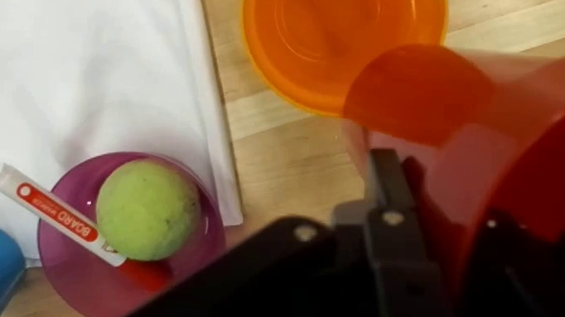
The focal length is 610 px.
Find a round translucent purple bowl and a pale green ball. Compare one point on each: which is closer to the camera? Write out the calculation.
Round translucent purple bowl: pixel (94, 287), depth ~ 40.8 cm
Pale green ball: pixel (150, 214), depth ~ 36.3 cm
Comparison: 36.3 < 40.8
Answer: pale green ball
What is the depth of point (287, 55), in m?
0.282
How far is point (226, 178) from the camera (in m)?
0.418
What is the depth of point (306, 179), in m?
0.430
